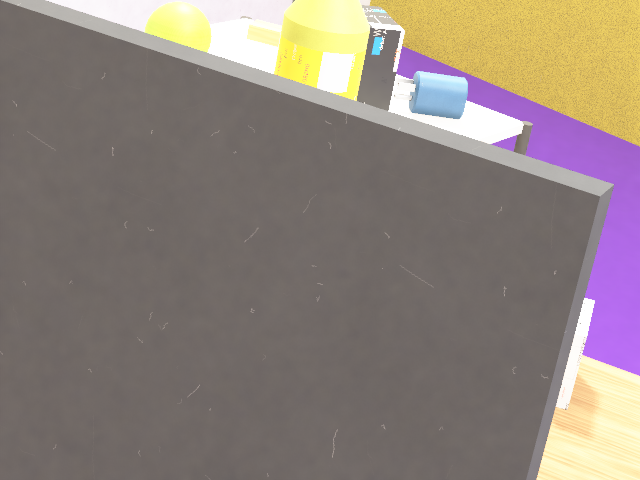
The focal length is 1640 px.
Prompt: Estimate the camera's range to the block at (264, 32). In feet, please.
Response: 4.9 ft.

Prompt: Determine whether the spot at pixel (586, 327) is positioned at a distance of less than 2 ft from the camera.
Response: No.

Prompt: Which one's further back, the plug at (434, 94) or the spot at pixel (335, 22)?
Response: The plug at (434, 94).

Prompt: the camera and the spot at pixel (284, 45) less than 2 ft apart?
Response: No.

